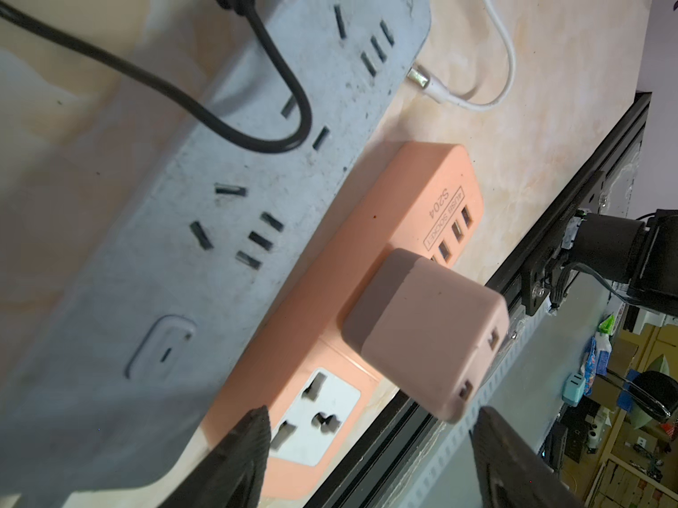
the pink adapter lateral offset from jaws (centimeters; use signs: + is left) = -1.9
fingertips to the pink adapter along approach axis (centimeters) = 1.3
